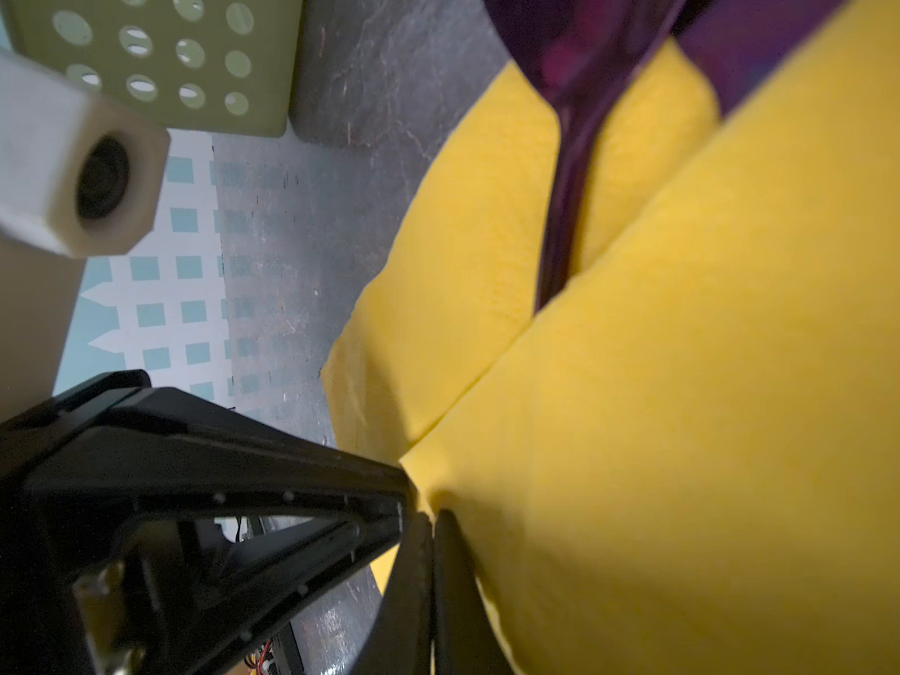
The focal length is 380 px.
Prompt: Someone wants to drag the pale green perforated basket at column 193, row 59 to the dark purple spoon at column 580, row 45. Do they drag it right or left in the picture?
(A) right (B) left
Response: A

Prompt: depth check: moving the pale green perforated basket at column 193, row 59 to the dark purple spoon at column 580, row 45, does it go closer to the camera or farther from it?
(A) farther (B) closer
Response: B

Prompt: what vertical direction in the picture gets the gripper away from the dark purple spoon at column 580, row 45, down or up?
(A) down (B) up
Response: A

